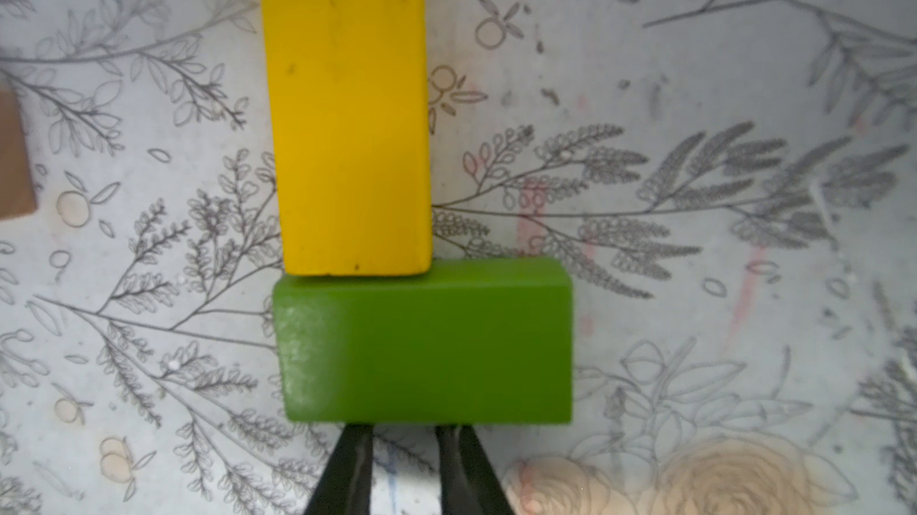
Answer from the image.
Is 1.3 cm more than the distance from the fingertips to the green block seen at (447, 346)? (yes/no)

No.

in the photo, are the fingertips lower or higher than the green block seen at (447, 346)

Lower.

